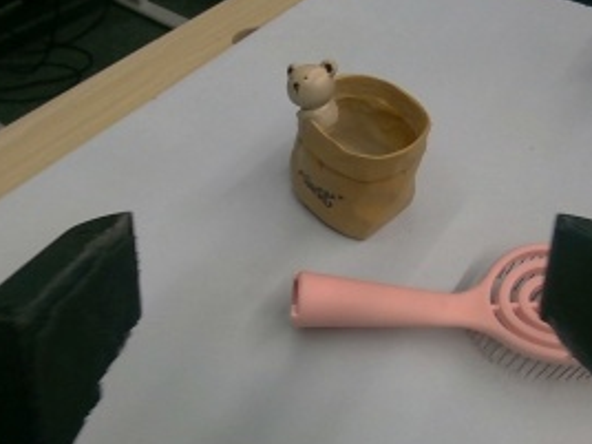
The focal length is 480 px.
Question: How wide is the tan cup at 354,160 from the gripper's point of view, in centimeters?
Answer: roughly 7 cm

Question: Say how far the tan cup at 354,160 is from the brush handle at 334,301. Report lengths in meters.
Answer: About 0.08 m, straight-line.

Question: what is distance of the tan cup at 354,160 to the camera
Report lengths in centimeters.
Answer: I'd estimate 27 cm.

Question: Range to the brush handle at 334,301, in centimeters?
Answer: It's 26 cm away.

